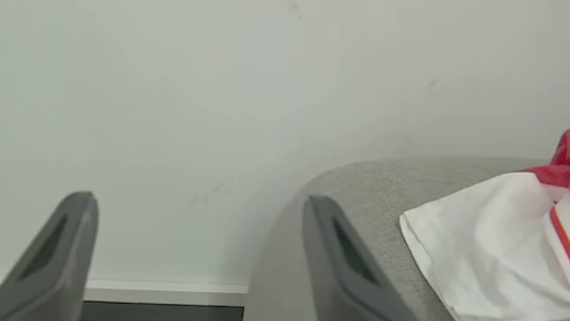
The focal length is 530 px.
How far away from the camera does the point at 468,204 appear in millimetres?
319

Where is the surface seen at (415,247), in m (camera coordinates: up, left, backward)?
(-0.052, -0.076, -0.327)

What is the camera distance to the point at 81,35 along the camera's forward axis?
19.03 inches

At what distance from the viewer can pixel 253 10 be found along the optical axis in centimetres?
49.5

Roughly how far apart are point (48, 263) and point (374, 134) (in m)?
0.514

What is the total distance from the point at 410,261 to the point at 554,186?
0.089 m

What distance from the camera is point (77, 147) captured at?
539 mm

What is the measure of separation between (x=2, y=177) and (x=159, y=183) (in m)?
0.176

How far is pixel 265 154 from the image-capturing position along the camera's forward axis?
57.3 centimetres

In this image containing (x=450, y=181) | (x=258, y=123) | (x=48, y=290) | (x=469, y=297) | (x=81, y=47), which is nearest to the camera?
(x=48, y=290)

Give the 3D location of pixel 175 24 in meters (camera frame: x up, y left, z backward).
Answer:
(0.130, 0.107, -0.490)

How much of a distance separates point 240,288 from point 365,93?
0.289 meters

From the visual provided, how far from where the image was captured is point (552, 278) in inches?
9.82

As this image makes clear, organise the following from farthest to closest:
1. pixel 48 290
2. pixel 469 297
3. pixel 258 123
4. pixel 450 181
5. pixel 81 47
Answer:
pixel 258 123 → pixel 81 47 → pixel 450 181 → pixel 469 297 → pixel 48 290

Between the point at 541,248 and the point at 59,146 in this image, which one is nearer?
the point at 541,248

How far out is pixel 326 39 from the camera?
0.519 meters

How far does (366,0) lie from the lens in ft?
1.659

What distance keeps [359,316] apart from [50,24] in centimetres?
48.3

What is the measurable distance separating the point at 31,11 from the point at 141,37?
106mm

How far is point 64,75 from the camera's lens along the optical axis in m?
0.500

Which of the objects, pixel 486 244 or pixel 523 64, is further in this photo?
pixel 523 64

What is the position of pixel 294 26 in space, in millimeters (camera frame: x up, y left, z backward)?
(128, -5, -508)

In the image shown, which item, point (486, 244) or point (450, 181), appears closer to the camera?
point (486, 244)
